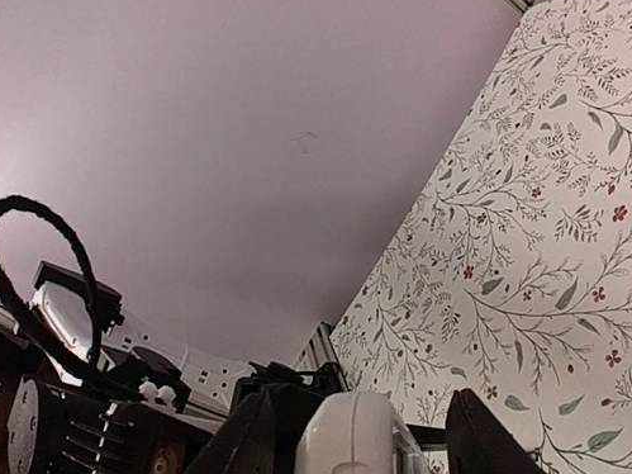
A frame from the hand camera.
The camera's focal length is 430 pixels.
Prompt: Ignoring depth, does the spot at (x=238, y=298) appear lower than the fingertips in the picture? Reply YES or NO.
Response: NO

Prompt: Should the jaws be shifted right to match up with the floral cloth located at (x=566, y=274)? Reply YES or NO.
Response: YES

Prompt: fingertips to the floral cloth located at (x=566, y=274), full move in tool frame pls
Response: right by 204 mm, then down by 143 mm, then forward by 242 mm

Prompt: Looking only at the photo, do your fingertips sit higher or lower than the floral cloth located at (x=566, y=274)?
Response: lower

